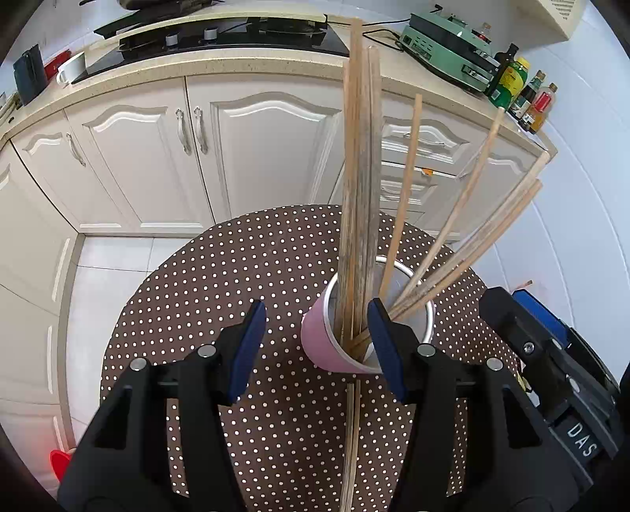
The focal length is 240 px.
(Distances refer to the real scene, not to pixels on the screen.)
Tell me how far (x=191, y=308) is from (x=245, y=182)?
53.4cm

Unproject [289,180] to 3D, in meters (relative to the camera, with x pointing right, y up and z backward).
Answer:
(-0.078, 0.187, -0.702)

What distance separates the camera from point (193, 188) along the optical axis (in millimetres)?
680

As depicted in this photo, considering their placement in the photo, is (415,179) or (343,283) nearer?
(343,283)

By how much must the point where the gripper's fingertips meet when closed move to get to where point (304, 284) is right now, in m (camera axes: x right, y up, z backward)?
(-0.012, -0.010, -0.130)

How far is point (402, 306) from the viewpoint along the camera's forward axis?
0.163 metres

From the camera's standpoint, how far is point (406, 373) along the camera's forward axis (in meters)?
0.070

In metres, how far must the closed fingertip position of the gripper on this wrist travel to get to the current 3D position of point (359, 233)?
0.050

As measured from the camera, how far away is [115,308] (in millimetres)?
762

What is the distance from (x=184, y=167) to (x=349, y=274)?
0.635m

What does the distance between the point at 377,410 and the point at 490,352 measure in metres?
0.193

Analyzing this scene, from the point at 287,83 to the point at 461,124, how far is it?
46.1 cm

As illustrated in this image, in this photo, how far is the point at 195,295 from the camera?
0.230 meters

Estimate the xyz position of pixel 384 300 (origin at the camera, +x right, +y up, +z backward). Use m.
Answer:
(0.052, -0.043, -0.177)

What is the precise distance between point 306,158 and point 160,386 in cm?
63.0

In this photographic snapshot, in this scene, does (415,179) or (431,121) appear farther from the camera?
(415,179)

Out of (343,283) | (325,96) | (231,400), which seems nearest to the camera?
(231,400)

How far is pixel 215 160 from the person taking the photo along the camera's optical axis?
0.592 metres

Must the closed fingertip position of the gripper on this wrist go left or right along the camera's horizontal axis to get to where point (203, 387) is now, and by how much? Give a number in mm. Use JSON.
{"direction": "left", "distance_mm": 34}

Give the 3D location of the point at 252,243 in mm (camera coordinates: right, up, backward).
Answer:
(-72, 0, -272)

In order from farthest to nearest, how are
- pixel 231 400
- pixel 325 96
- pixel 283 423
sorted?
1. pixel 325 96
2. pixel 283 423
3. pixel 231 400

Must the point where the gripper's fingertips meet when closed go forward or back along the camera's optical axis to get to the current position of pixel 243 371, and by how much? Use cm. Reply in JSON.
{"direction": "back", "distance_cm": 5.1}

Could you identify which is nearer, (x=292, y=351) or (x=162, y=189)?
(x=292, y=351)

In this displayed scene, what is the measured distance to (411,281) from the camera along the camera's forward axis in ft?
0.533

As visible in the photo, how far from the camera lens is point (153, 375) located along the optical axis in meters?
0.061

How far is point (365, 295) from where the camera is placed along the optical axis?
0.546 feet

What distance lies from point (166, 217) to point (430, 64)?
3.405 ft
